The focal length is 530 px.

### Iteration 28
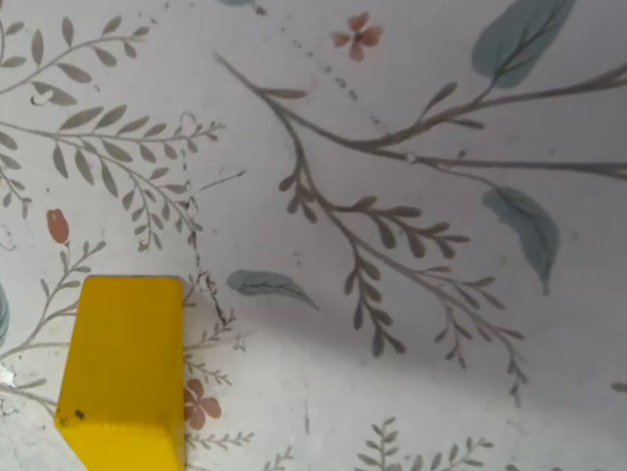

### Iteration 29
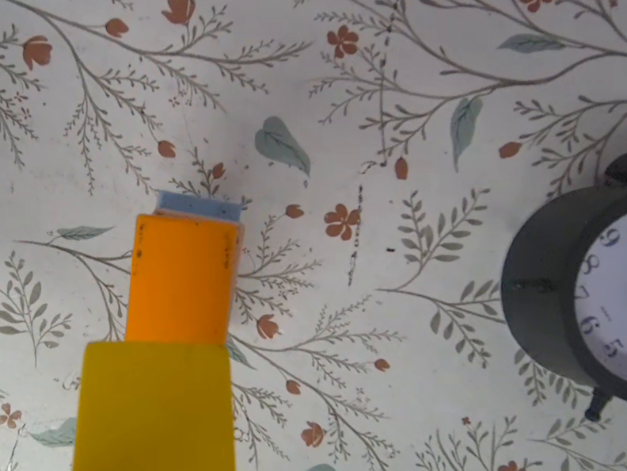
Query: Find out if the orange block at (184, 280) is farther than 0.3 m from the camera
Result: Nope.
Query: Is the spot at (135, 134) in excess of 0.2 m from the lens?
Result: Yep.
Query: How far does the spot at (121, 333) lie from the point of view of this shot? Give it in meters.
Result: Around 0.255 m.
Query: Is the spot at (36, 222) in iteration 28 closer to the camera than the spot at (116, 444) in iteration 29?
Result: Nope.
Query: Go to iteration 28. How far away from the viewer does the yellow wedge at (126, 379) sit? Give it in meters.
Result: Around 0.125 m.
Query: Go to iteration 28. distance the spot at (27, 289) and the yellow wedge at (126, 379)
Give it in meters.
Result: Around 0.045 m.
